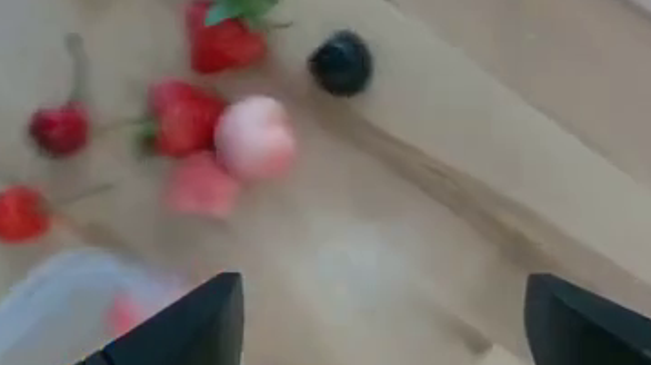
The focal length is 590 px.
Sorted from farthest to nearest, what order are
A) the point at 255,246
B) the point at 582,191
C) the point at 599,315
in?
the point at 255,246 → the point at 582,191 → the point at 599,315

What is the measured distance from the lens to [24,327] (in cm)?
28.0

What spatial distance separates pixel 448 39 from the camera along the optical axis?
0.812 ft

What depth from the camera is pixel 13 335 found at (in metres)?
0.281

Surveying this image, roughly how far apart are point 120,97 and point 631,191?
0.223 metres

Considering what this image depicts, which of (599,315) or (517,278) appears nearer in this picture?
(599,315)

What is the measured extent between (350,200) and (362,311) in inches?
1.92

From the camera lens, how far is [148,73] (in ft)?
0.875

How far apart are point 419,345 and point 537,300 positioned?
16.1 cm

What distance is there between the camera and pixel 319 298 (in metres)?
0.260

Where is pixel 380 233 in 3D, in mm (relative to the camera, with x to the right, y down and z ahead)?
(24, 22, 254)

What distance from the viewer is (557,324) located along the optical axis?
93 millimetres

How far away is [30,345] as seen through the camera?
0.280m

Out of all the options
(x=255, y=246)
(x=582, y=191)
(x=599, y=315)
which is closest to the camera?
(x=599, y=315)

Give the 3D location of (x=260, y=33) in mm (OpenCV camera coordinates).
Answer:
(-25, -59, 239)

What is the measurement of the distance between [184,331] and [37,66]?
0.237 m

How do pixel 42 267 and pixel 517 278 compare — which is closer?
pixel 517 278

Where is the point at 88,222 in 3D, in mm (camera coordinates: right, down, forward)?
(-108, 18, 273)

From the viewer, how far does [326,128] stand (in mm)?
256

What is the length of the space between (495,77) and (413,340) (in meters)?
0.117

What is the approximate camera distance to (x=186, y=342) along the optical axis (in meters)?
0.076

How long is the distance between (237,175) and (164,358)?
0.175 meters

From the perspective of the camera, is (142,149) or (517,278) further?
(142,149)
